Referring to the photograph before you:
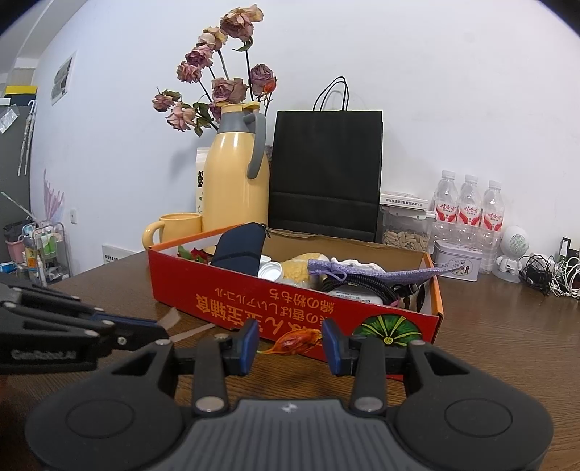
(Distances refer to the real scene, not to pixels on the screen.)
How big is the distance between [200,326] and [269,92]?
1.430ft

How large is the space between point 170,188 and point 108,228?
0.503 metres

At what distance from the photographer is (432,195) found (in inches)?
23.11

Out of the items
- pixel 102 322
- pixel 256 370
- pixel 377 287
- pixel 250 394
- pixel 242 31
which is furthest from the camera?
pixel 242 31

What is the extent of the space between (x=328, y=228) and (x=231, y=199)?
0.220m

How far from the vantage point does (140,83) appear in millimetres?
808

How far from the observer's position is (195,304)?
29.1 cm

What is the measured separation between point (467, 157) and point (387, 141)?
211 mm

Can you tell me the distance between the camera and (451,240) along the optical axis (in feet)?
1.794

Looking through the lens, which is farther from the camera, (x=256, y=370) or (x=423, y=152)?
(x=423, y=152)

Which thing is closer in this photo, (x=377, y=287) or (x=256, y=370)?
(x=256, y=370)

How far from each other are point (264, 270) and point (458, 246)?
0.429 m

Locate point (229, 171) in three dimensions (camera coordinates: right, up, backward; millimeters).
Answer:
(-116, 170, -483)

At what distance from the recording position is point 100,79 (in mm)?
897

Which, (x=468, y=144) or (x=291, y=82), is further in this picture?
(x=291, y=82)

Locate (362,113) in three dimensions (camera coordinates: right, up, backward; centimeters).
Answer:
(15.1, 31.0, -49.3)

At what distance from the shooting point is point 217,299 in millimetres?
270

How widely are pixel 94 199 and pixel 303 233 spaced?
47.95 inches

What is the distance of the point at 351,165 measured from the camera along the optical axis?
0.536 m

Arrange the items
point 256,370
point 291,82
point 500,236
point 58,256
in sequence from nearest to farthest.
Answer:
point 256,370 < point 500,236 < point 291,82 < point 58,256

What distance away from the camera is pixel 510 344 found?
250 mm

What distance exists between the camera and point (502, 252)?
1.691ft

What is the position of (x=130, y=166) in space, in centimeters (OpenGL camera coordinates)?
(-66.3, 39.2, -92.3)
